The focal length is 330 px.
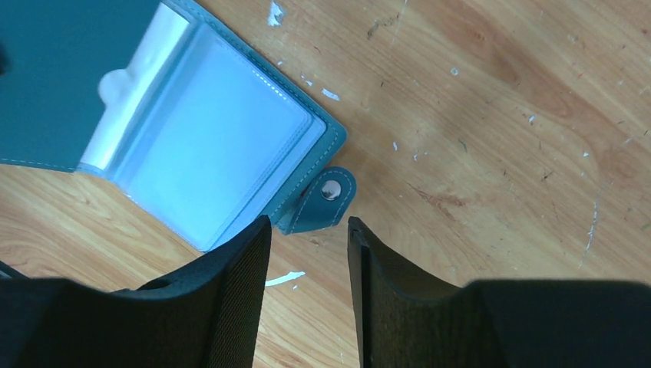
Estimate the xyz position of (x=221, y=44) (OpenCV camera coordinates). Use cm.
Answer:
(-4.3, -5.9, 14.0)

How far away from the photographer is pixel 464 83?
141 mm

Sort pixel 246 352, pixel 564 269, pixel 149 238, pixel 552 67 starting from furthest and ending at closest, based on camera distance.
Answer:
pixel 149 238 > pixel 564 269 > pixel 552 67 > pixel 246 352

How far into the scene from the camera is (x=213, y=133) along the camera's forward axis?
0.152m

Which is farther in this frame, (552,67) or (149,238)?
(149,238)

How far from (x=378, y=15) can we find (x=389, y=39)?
11 millimetres

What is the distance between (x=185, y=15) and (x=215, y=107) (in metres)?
0.040

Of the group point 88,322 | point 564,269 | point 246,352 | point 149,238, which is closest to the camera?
point 88,322

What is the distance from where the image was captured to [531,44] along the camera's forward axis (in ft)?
0.437

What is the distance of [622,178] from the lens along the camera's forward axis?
0.145 m

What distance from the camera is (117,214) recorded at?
0.618 feet

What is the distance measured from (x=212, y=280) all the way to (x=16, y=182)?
19.3 cm

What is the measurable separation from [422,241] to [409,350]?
0.393 feet

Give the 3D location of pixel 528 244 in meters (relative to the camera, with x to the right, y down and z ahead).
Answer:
(0.102, 0.031, 0.162)

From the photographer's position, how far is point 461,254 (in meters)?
0.168

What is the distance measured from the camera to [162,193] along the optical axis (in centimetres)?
16.6

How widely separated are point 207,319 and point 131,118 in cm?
12.9

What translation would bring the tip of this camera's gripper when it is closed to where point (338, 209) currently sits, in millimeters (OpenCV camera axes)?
(13, -6, 8)

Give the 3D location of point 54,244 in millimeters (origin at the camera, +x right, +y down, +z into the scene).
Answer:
(-165, 39, 202)

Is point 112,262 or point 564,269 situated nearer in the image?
point 564,269

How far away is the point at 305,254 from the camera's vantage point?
180mm

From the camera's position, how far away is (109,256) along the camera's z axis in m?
0.199

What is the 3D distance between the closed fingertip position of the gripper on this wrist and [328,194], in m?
0.017

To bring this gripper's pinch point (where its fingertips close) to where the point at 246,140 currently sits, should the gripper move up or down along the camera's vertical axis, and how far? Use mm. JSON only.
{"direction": "up", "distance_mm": 38}

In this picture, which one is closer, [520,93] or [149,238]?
[520,93]

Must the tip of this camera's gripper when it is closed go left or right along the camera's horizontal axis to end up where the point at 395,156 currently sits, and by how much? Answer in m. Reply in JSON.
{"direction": "right", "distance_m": 0.040}

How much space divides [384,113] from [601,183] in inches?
4.04
